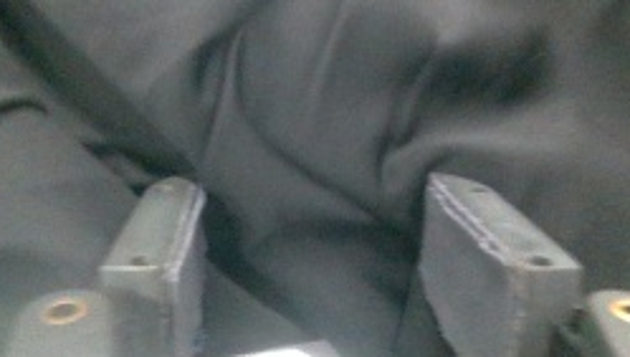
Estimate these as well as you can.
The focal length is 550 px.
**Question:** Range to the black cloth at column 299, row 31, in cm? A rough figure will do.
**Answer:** 11 centimeters.

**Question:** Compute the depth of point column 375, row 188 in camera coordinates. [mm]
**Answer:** 110 millimeters.

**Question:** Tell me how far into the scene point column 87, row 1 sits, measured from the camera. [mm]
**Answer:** 115 millimeters.

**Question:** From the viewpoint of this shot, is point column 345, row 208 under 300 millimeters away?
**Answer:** Yes.

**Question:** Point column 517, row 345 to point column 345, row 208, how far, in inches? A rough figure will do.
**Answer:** 2 inches.

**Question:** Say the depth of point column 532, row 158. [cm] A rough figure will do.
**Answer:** 11 centimeters.

